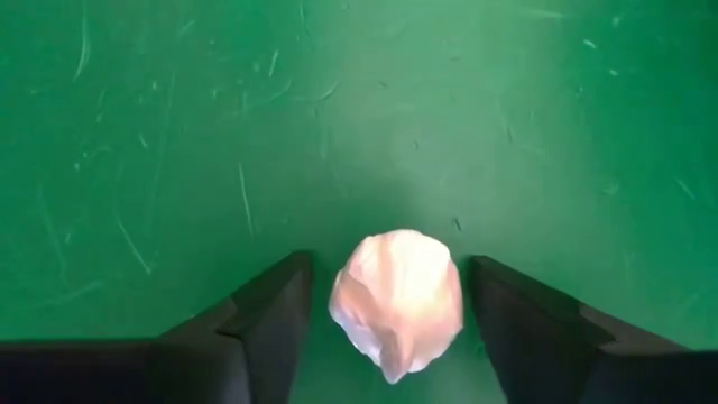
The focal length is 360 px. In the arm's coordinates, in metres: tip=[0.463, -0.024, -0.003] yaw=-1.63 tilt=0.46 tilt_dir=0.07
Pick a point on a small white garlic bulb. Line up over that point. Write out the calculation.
Small white garlic bulb: pixel (398, 302)
Spot straight below the gripper: (394, 265)
Gap right in the picture ≈ 0.000 m
Gap up in the picture ≈ -0.006 m
Picture right, in the arm's axes = (cos(yaw), sin(yaw)) = (cos(-1.63), sin(-1.63)) = (-0.059, -0.998)
Picture up, in the arm's axes = (-sin(yaw), cos(yaw)) = (0.998, -0.059)
Move = gap right · picture right + gap up · picture up = 0.000 · (-0.059, -0.998) + (-0.006) · (0.998, -0.059) = (-0.006, 0.000) m
Goal = tip + move = (0.463, -0.024) + (-0.006, 0.000) = (0.457, -0.024) m
Distance to move = √((-0.006)² + 0.000²) = 0.006 m
Lined up to begin with (within 0.02 m)? 0.006 < 0.02, so yes
